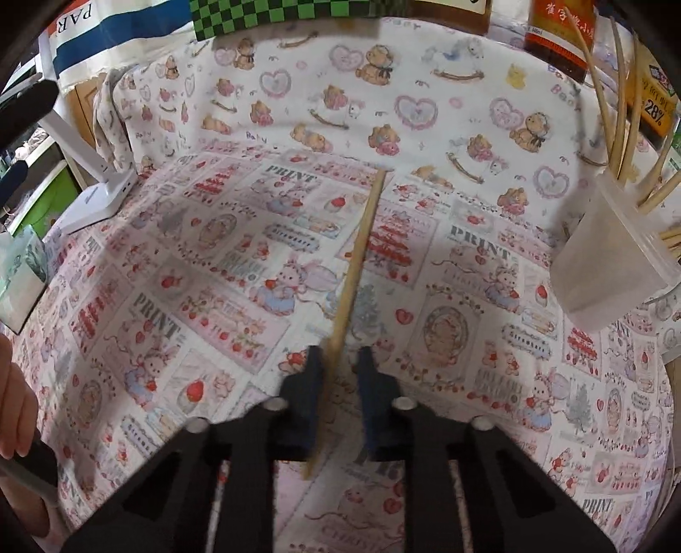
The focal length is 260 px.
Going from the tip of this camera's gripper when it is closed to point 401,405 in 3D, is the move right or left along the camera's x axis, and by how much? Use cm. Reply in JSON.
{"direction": "right", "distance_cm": 1.9}

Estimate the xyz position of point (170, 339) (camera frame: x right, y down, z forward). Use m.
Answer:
(-0.102, 0.032, 0.131)

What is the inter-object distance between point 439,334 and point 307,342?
0.073 meters

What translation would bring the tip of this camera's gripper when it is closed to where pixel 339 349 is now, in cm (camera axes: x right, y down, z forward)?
(-0.1, -0.4, 0.3)

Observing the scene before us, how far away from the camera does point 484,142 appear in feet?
0.529

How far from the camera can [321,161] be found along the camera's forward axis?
229 mm

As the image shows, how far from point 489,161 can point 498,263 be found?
8.8cm

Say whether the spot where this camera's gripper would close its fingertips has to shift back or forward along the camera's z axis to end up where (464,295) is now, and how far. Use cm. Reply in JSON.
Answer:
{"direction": "forward", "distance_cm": 2.1}

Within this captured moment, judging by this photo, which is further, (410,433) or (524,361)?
(524,361)

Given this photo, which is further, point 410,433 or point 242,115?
point 242,115

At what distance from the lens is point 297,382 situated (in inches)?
3.68

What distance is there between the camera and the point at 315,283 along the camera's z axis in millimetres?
154

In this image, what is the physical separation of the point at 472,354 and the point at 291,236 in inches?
5.42

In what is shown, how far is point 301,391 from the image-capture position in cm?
8.8

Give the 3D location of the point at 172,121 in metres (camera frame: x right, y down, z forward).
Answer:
(-0.242, -0.240, 0.263)

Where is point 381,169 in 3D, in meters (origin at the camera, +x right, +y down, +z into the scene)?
(0.040, -0.110, 0.223)

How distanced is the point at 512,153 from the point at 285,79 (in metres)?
0.206

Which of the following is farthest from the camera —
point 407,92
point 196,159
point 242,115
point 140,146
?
point 140,146

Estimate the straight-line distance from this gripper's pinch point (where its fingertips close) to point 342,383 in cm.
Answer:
1.3

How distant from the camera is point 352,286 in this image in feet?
0.503

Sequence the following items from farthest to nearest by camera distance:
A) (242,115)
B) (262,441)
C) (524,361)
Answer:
(242,115) → (524,361) → (262,441)

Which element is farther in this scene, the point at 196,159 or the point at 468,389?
the point at 196,159

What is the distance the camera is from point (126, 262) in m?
0.164

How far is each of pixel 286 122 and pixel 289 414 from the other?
255 mm

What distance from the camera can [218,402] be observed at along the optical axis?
0.375 ft

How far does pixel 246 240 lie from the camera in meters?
0.173

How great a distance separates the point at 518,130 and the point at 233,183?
24.8cm
